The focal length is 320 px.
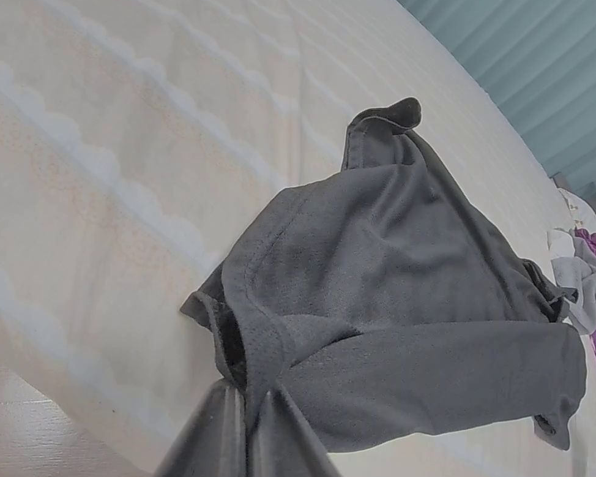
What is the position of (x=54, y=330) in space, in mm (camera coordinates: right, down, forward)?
(-99, 40, 106)

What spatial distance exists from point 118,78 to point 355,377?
0.22 meters

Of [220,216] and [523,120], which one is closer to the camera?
[220,216]

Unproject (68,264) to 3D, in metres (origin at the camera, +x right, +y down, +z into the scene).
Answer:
(-0.098, 0.012, 0.115)

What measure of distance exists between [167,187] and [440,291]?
0.22 metres

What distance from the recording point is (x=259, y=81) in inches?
9.57

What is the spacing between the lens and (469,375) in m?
0.23

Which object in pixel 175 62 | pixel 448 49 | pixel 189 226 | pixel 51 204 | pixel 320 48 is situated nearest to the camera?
pixel 51 204

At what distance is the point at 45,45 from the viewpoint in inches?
5.37

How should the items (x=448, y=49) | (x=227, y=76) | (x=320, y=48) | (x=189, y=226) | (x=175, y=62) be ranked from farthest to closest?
(x=448, y=49) > (x=320, y=48) > (x=227, y=76) > (x=175, y=62) > (x=189, y=226)

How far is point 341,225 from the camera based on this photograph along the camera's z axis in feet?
0.67

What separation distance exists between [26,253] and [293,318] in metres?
0.13

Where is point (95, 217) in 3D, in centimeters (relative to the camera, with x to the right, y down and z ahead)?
(-9.2, -0.9, 12.8)

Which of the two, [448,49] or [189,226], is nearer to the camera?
[189,226]

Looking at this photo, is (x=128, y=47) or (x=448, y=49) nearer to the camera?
(x=128, y=47)

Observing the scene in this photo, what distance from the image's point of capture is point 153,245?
14.1 cm

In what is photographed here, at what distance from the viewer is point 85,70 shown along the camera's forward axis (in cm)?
14.8

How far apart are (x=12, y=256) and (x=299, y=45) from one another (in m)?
0.34

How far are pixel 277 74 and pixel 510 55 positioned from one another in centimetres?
159.9

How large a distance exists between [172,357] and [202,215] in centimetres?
7.4

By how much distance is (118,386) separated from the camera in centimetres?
11.5

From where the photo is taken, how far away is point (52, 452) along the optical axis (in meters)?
0.34

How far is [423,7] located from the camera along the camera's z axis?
1248mm
